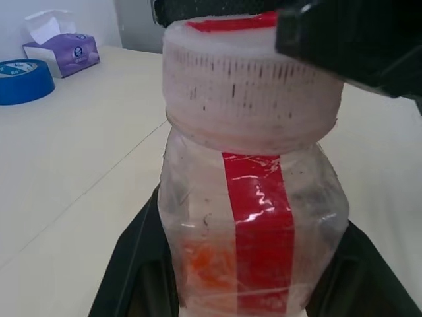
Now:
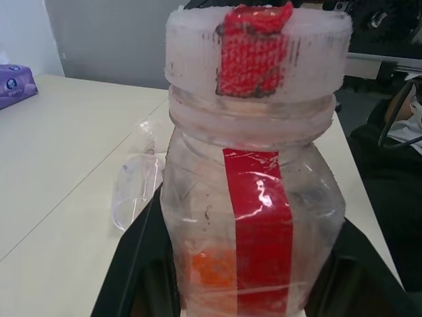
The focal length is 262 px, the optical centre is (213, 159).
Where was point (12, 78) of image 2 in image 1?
[79, 46]
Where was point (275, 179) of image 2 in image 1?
moved
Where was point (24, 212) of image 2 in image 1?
[91, 167]
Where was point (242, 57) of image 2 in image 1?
moved
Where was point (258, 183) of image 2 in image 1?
moved
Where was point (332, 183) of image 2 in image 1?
on the gripper
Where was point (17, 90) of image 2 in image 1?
[82, 58]
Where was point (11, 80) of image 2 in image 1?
[78, 48]
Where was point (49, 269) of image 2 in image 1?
[114, 219]
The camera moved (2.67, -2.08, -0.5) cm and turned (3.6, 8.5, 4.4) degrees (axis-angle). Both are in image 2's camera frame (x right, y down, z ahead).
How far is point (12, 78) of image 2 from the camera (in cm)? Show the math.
Same point in image 1: (79, 46)
Lens distortion: small
Corrected for the turn = (79, 46) rotated by (-3.6, -8.5, -4.4) degrees = (21, 68)
Shift in y = 68 - 78 = -10 px
Pixels from centre = 68 - 159 = -91 px
Depth = (focal length · move down - pixels from centre · move ahead) / shift = (262 · (-2.08) - (-91) · (-0.5)) / (-10) = (-544.96 - 45.5) / (-10) = -590.46 / (-10) = 59.0 cm
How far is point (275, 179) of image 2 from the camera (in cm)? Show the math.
Same point in image 1: it moved, so can't triangulate
Depth by eye ≈ 5.9 cm
